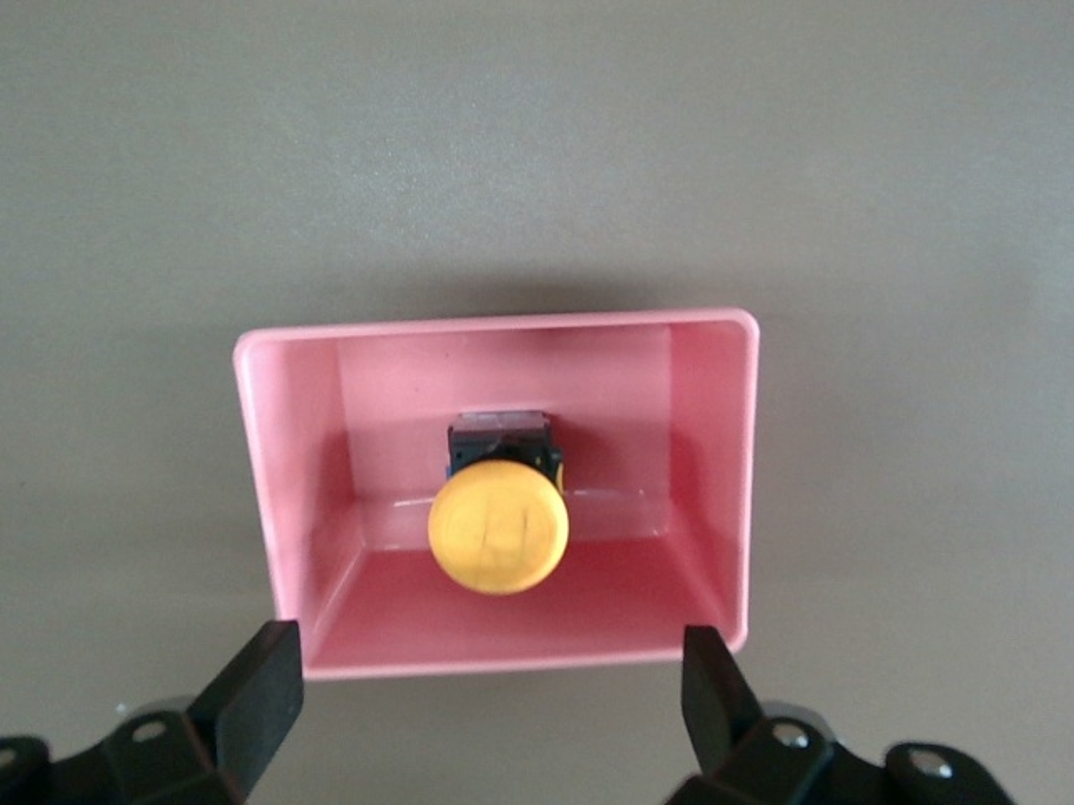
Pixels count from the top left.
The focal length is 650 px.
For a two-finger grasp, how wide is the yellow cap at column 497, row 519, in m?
That'd be about 0.039 metres.
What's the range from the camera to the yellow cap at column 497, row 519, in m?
The camera is 0.180 metres from the yellow cap at column 497, row 519.
